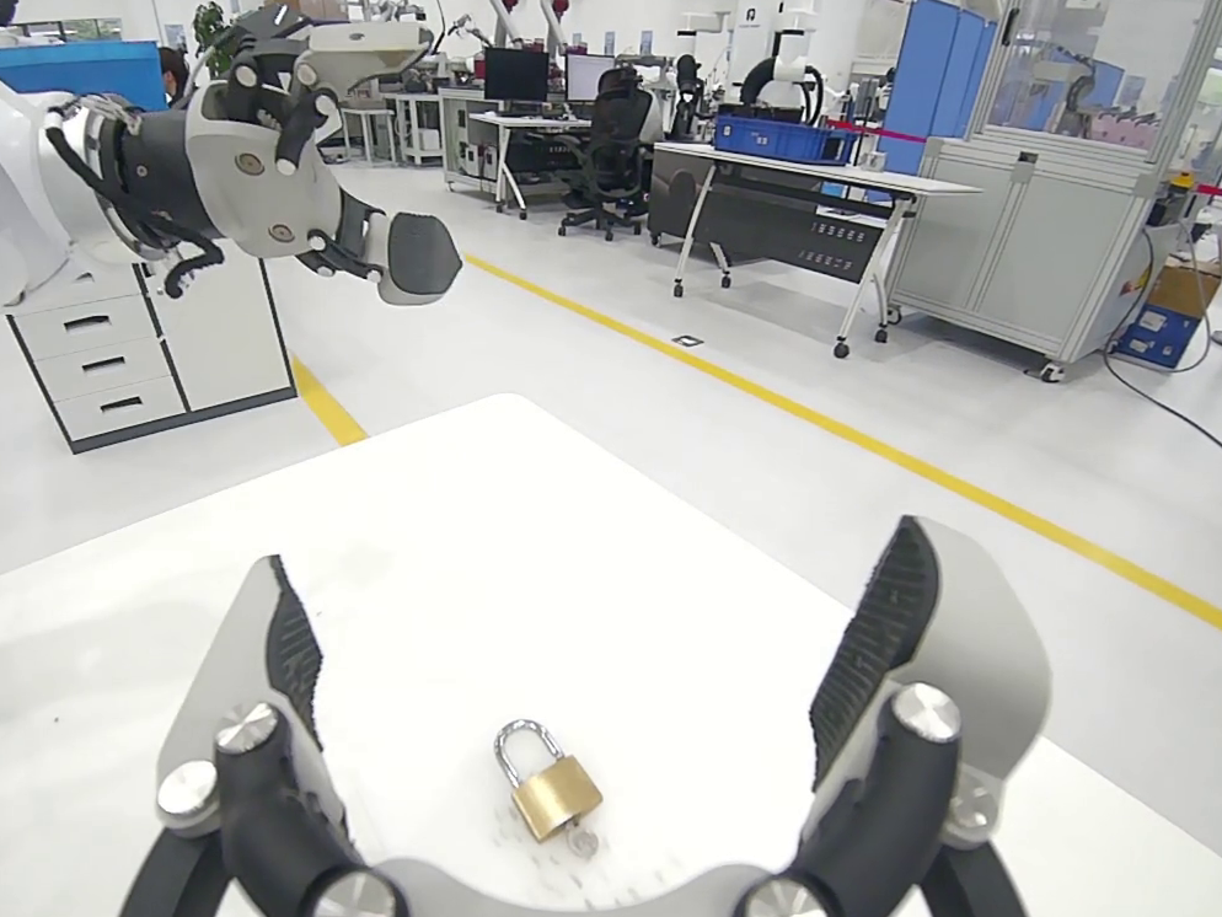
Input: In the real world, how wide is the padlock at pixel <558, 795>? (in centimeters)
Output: 3.9 centimeters
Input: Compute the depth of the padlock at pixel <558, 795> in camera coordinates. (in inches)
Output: 13.3 inches
